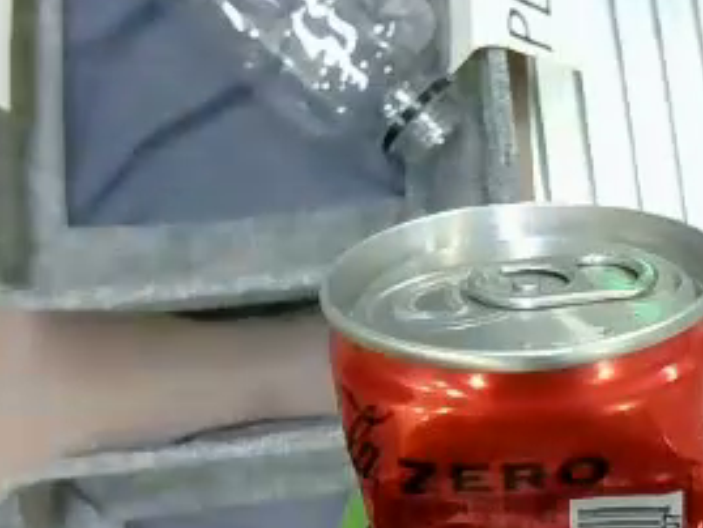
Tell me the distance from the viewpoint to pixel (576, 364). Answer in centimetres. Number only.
10

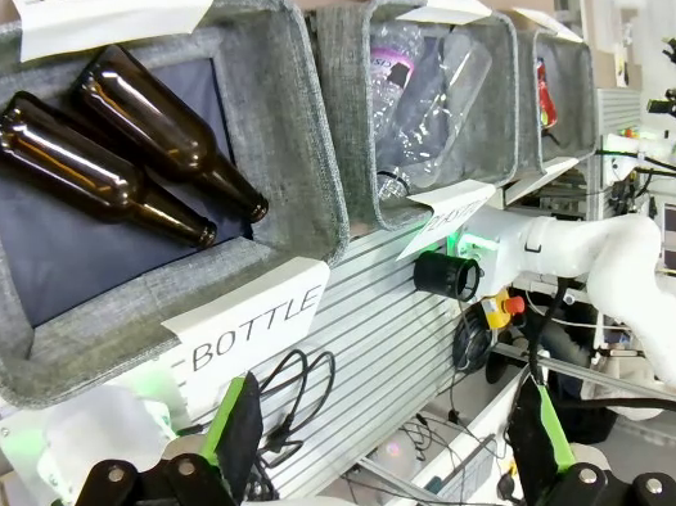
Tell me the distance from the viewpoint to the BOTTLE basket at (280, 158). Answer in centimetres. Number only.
40

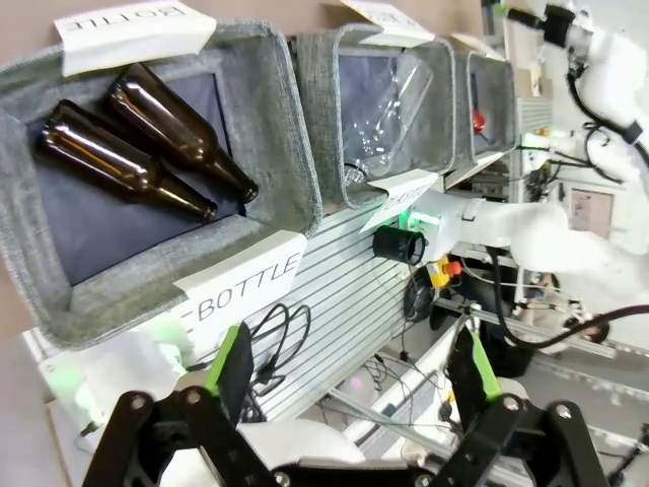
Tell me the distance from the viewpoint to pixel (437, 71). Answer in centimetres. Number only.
54

